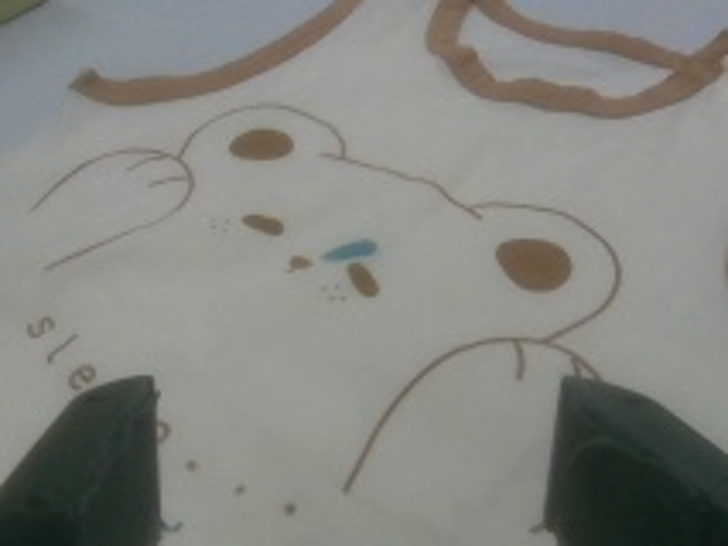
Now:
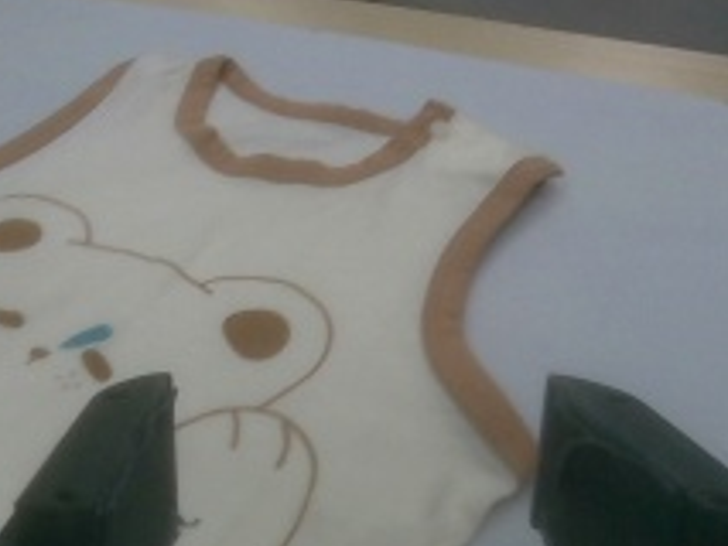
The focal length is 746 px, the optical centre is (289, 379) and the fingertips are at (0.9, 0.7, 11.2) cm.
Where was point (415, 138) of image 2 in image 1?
[704, 71]
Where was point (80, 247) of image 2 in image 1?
[334, 161]
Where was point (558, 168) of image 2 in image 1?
out of view
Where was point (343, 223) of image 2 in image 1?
[625, 156]
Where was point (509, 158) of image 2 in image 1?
out of view
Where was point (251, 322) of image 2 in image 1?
[527, 251]
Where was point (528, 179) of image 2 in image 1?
out of view
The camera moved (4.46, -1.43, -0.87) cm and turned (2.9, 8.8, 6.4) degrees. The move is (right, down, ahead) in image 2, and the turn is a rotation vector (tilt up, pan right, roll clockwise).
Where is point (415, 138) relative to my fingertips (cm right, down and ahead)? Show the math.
Match in image 1: (704, 71)
Lens distortion: small
Without the rotation = (704, 71) rotated by (-2.9, -8.8, -6.4) degrees = (528, 98)
Shift in x = 528 - 415 = 113 px
Pixels from centre = 528 - 289 = 239 px
Depth = (focal length * move right - pixels from centre * move ahead) / shift = (746 * 4.46 - 239 * (-0.87)) / 113 = (3327.16 - (-207.93)) / 113 = 3535.09 / 113 = 31.3 cm
Right of the camera = (x - centre x) * depth / focal length = (415 - 289) * 31.3 / 746 = 5.3 cm
Down from the camera = (y - centre y) * depth / focal length = (138 - 379) * 31.3 / 746 = -10.1 cm
Offset = (right, down, depth) - fingertips = (5.3, -10.1, 31.3) - (0.9, 0.7, 11.2) = (4.4, -10.8, 20.1) cm
Between the fingers? no
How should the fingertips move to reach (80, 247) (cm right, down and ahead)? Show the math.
Match in image 1: (334, 161)
Lens distortion: small
Without the rotation = (334, 161) rotated by (-2.9, -8.8, -6.4) degrees = (197, 203)
Shift in x = 197 - 80 = 117 px
Pixels from centre = 197 - 289 = -92 px
Depth = (focal length * move right - pixels from centre * move ahead) / shift = (746 * 4.46 - (-92) * (-0.87)) / 117 = (3327.16 - 80.04) / 117 = 3247.12 / 117 = 27.8 cm
Right of the camera = (x - centre x) * depth / focal length = (80 - 289) * 27.8 / 746 = -7.8 cm
Down from the camera = (y - centre y) * depth / focal length = (247 - 379) * 27.8 / 746 = -4.9 cm
Offset = (right, down, depth) - fingertips = (-7.8, -4.9, 27.8) - (0.9, 0.7, 11.2) = (-8.7, -5.6, 16.6) cm
Between the fingers? no
